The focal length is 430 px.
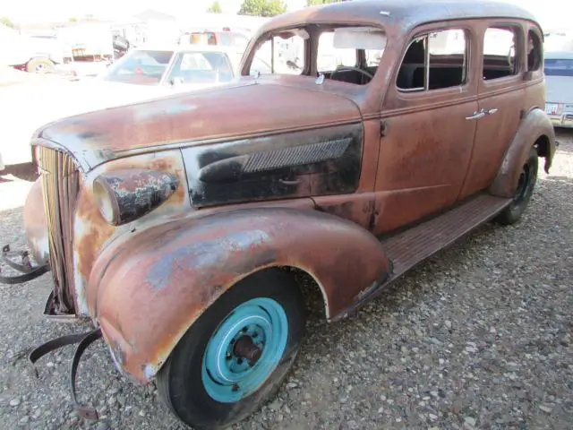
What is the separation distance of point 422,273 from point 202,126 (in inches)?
81.7

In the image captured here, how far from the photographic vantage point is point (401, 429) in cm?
202

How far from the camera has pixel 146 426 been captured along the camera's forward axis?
203cm

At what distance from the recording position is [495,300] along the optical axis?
9.80ft

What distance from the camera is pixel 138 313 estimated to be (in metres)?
1.65

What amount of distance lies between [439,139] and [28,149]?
188 inches

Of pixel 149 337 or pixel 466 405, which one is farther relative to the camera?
pixel 466 405

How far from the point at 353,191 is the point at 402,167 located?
42cm

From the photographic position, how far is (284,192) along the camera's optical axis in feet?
7.47

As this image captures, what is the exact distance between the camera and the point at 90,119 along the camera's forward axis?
84.4 inches

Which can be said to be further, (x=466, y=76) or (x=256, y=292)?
(x=466, y=76)

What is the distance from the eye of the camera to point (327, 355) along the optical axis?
249 centimetres

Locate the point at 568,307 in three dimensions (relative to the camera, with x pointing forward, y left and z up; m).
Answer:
(2.90, -1.88, -0.62)

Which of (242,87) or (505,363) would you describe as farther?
(242,87)

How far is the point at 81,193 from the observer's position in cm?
194

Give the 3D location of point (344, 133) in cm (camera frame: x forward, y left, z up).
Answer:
(241, -32, 46)

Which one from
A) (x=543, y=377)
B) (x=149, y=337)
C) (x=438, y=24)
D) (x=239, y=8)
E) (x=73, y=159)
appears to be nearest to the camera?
(x=149, y=337)

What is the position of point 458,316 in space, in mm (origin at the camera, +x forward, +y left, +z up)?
(2826, -1123, -662)

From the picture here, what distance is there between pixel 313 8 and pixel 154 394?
2.69 meters

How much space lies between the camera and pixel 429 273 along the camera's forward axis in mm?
3318

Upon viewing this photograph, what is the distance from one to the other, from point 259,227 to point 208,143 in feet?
1.62

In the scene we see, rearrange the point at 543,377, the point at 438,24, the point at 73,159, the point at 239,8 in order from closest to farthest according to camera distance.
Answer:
the point at 73,159
the point at 543,377
the point at 438,24
the point at 239,8

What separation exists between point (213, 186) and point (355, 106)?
0.98m
